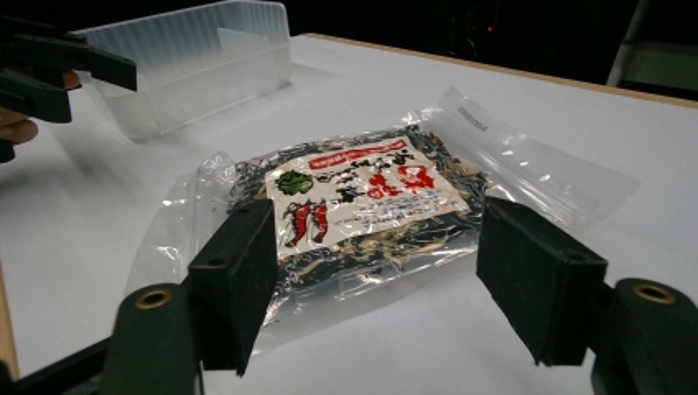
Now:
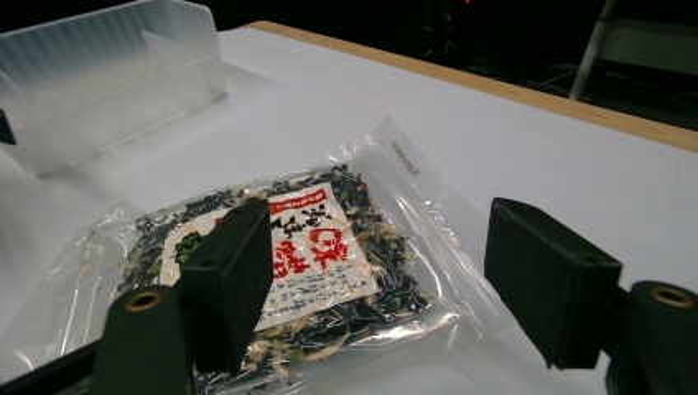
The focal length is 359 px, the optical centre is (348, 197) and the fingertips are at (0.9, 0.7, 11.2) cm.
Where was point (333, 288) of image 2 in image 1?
[427, 206]
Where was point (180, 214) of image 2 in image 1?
[273, 160]
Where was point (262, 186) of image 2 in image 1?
[345, 140]
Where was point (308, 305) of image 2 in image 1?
[407, 217]
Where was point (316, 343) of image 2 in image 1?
[422, 240]
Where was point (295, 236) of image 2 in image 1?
[384, 171]
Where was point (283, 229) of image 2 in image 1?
[373, 166]
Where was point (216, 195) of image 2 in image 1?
[303, 146]
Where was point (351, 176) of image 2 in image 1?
[424, 133]
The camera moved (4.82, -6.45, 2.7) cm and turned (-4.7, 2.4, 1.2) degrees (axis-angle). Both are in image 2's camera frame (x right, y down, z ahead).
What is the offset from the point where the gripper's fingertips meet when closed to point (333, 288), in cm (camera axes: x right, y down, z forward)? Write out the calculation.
In image 1: (427, 206)
Lens distortion: small
Without the rotation = (427, 206) rotated by (4.7, -2.4, -1.2) degrees = (411, 175)
Parallax in y = 175 - 288 = -113 px
Pixels from centre = 175 - 197 = -22 px
Depth = (focal length * move down - pixels from centre * move ahead) / parallax = (359 * (-6.45) - (-22) * 2.7) / (-113) = (-2315.55 - (-59.4)) / (-113) = -2256.15 / (-113) = 20.0 cm
Right of the camera = (x - centre x) * depth / focal length = (333 - 348) * 20.0 / 359 = -0.8 cm
Down from the camera = (y - centre y) * depth / focal length = (288 - 197) * 20.0 / 359 = 5.1 cm
From the fingertips = (right, down, depth) - fingertips = (-0.8, 5.1, 20.0) - (0.9, 0.7, 11.2) = (-1.7, 4.4, 8.8) cm
Between the fingers? no
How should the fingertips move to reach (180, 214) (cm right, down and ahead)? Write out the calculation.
In image 1: (273, 160)
Lens distortion: small
Without the rotation = (273, 160) rotated by (4.7, -2.4, -1.2) degrees = (255, 131)
Parallax in y = 131 - 214 = -83 px
Pixels from centre = 131 - 197 = -66 px
Depth = (focal length * move down - pixels from centre * move ahead) / parallax = (359 * (-6.45) - (-66) * 2.7) / (-83) = (-2315.55 - (-178.2)) / (-83) = -2137.35 / (-83) = 25.8 cm
Right of the camera = (x - centre x) * depth / focal length = (180 - 348) * 25.8 / 359 = -12.1 cm
Down from the camera = (y - centre y) * depth / focal length = (214 - 197) * 25.8 / 359 = 1.2 cm
From the fingertips = (right, down, depth) - fingertips = (-12.1, 1.2, 25.8) - (0.9, 0.7, 11.2) = (-13.0, 0.5, 14.6) cm
Between the fingers? no
